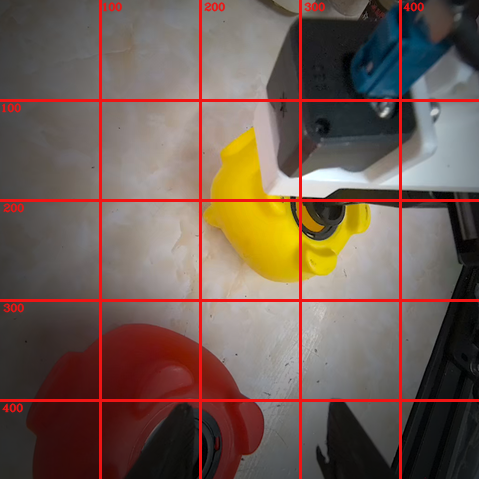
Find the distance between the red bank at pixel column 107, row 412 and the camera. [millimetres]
Maybe 147 mm.
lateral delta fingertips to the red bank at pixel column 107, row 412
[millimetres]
For the red bank at pixel column 107, row 412: 71 mm to the left.
